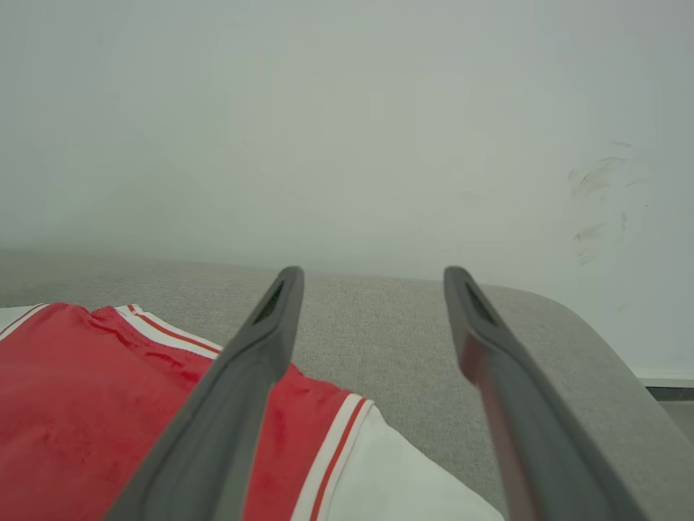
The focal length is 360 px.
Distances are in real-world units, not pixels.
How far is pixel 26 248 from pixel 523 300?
827 mm

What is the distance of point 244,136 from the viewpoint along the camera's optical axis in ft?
1.737

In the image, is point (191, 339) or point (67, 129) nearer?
point (191, 339)

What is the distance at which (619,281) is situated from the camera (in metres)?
0.593

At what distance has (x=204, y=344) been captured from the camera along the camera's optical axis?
0.958 feet

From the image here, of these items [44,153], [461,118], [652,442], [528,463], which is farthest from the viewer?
[44,153]

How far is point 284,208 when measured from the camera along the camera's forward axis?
576 millimetres

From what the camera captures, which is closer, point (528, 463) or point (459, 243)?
point (528, 463)

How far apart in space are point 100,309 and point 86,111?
1.251ft

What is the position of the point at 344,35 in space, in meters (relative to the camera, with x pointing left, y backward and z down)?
(0.003, -0.462, -0.299)

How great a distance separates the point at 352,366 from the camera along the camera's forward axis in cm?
28.8

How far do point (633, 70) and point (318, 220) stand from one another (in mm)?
505

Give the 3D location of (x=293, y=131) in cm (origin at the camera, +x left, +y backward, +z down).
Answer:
(7.6, -52.1, -19.0)

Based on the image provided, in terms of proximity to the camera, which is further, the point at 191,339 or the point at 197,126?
the point at 197,126

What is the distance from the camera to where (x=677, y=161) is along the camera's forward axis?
49.6 cm

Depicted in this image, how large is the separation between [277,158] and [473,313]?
0.505m

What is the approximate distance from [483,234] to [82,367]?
534 mm

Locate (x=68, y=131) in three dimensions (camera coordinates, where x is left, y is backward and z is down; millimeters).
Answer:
(424, -547, -197)

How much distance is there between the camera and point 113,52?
492mm

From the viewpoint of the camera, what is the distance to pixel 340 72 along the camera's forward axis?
0.482 metres

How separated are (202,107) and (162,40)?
0.095 m

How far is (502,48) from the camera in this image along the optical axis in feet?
1.487

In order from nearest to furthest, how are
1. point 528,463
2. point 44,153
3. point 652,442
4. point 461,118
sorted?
point 528,463, point 652,442, point 461,118, point 44,153
